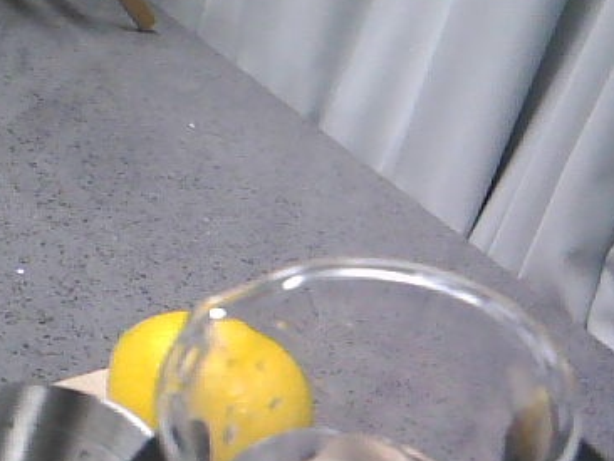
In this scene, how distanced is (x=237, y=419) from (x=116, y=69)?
646mm

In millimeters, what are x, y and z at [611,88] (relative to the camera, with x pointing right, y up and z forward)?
(208, 98, 554)

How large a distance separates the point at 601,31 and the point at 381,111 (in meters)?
0.223

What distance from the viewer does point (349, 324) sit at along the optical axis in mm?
121

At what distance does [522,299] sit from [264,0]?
0.385m

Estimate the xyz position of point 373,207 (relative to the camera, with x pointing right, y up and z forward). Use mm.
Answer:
(54, 19, 664)

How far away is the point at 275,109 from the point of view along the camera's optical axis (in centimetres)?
77.6

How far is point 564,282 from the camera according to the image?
2.013ft

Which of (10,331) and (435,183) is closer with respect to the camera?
(10,331)

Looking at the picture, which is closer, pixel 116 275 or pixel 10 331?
pixel 10 331

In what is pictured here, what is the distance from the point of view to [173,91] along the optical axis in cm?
72.8

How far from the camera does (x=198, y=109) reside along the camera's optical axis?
71.4cm

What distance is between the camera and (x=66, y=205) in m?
0.516

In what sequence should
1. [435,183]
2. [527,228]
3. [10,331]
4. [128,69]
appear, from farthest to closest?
[128,69]
[435,183]
[527,228]
[10,331]

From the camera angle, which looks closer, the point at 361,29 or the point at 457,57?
the point at 457,57

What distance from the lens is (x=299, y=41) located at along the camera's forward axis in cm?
77.9

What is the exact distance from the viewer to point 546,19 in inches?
23.98

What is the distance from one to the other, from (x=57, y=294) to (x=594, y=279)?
0.389m

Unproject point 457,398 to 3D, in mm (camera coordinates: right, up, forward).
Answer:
(22, -25, 119)

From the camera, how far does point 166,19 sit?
89.1 centimetres

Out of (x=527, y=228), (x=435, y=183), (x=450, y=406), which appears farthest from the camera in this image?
(x=435, y=183)

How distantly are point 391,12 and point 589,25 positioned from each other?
0.193 metres

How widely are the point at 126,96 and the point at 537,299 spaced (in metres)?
0.369
